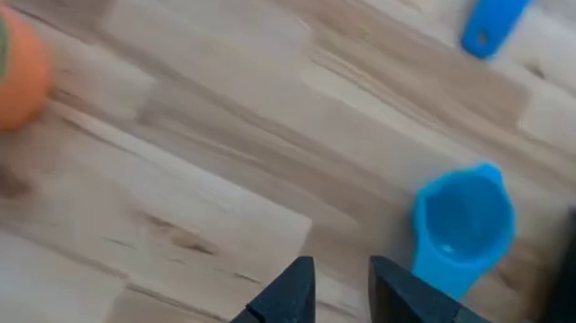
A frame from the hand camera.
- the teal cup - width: 7.3 cm
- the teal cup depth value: 30.2 cm
